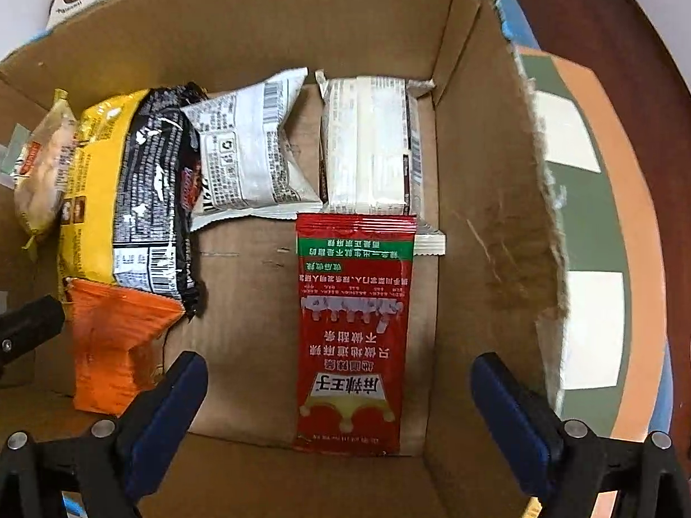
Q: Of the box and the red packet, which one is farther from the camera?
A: The red packet
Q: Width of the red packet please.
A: 5.4 centimeters
